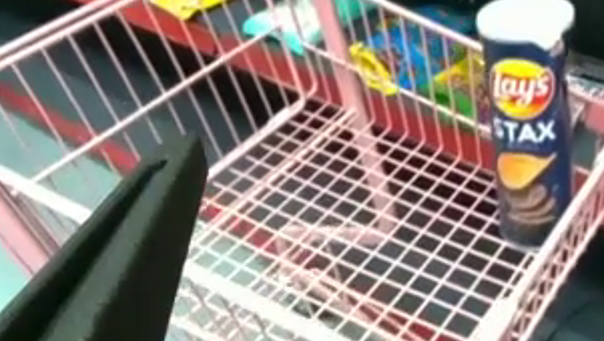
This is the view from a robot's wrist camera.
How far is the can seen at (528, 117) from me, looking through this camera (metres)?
Somewhere near 0.462 metres.
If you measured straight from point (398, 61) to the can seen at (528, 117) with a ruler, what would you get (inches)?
Approximately 17.3 inches.
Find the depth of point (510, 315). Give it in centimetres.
Approximately 39.7 centimetres.
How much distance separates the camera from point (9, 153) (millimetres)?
It's 1697 millimetres away.
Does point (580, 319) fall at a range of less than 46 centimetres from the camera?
No.
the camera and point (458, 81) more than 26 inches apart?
Yes.
